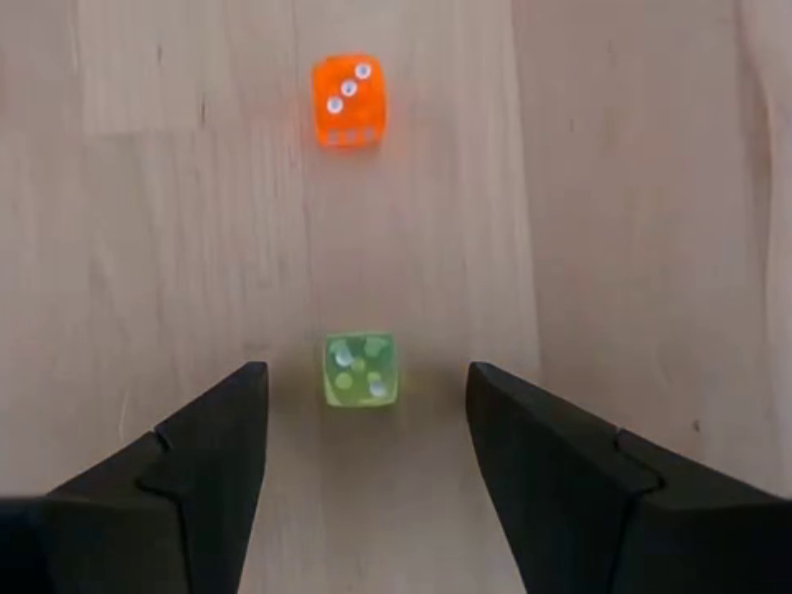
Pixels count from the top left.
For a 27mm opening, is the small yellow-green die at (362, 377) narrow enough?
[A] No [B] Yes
B
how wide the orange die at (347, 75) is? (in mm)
14mm.
